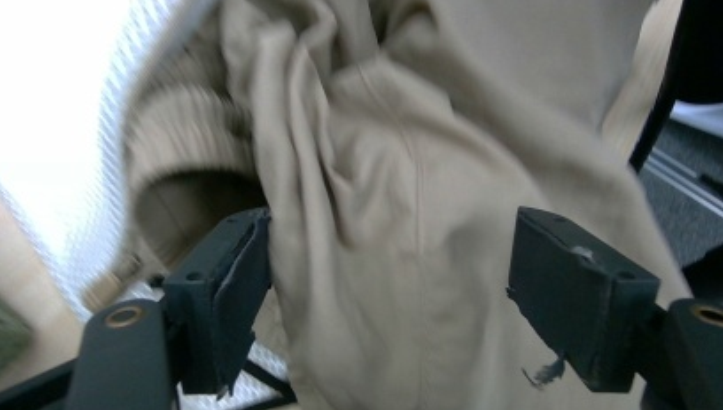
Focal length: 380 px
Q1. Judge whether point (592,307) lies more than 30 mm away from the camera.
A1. yes

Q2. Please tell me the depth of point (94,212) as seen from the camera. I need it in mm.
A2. 173 mm

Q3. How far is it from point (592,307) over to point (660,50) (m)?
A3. 0.316 m

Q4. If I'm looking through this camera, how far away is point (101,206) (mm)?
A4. 173 mm

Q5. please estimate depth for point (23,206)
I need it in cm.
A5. 17.5 cm

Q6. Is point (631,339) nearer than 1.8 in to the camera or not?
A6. no

